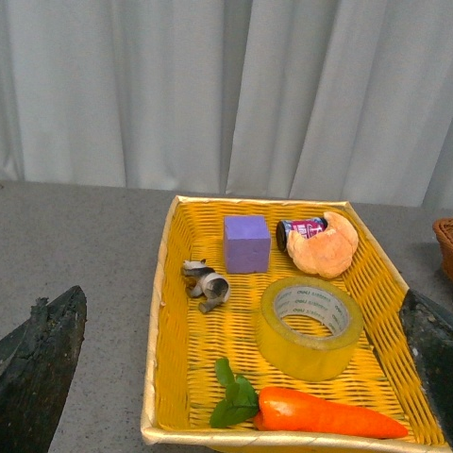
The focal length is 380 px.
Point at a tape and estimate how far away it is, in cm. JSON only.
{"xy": [310, 358], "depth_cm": 36.7}
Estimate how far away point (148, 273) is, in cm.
53.0
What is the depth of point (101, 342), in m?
0.425
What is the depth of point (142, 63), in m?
0.622
